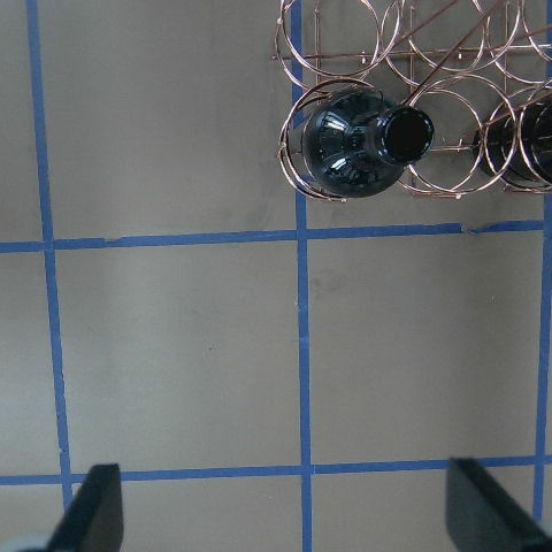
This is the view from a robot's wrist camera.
If the end effector travels 400 mm straight along where it's pointed, does it stop short of the bottle at 359,138? Answer yes or no. -> No
vertical offset of the bottle at 359,138 from the tool axis in the end effector's frame, in millimeters? Answer in a sentence. -> The bottle at 359,138 is 120 mm up.
Is the gripper currently to the right of the bottle at 359,138, so that it must move left? Answer yes or no. -> No
